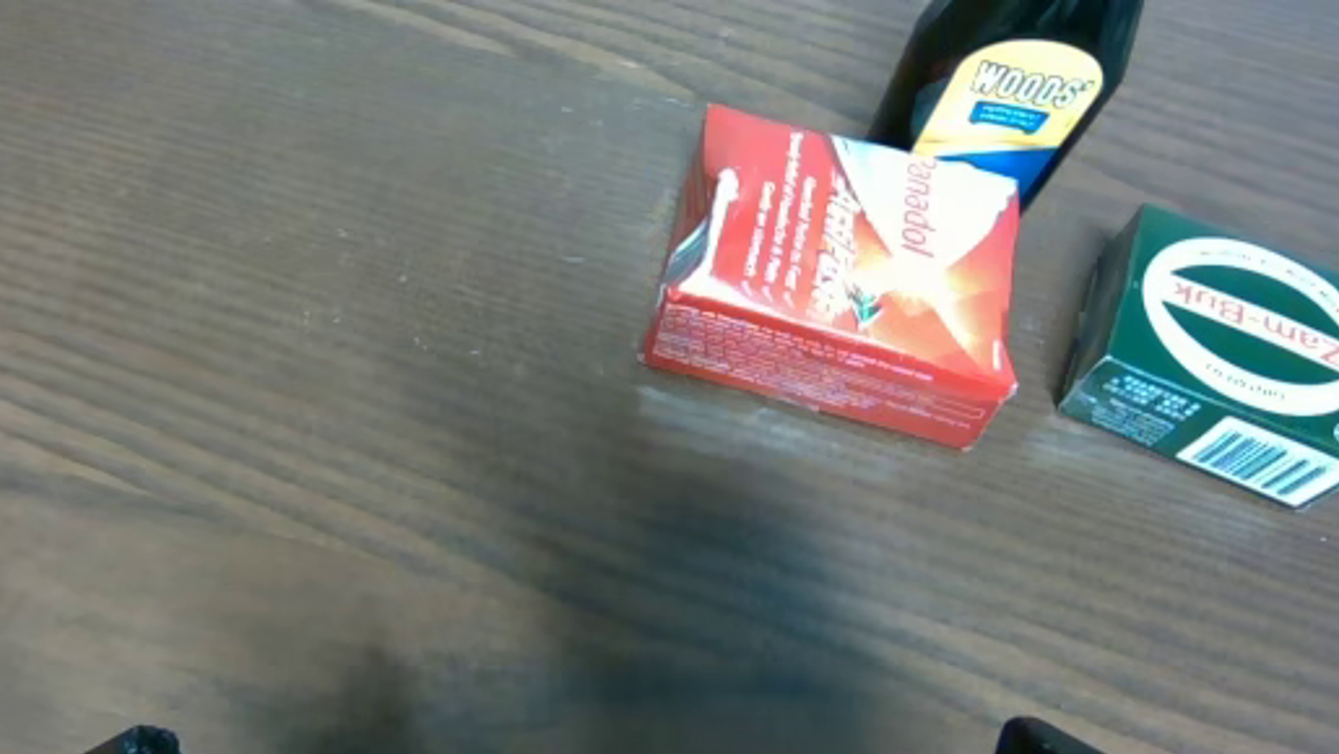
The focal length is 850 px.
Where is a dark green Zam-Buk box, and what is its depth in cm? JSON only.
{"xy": [1223, 362], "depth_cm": 20.6}
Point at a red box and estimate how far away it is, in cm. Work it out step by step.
Location: (835, 284)
Edge pixels: (673, 236), (1004, 316)
Apparent size = sqrt((1004 - 673)^2 + (316 - 236)^2) = 341 px
Actual size: about 8.2 cm
Distance = focal length * actual size / apparent size = 850 * 8.2 / 341 = 20.4 cm
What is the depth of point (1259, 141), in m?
0.286
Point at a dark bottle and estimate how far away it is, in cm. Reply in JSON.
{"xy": [1015, 63], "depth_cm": 20.1}
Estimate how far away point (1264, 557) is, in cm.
20.9
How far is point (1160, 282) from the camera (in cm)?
21.7
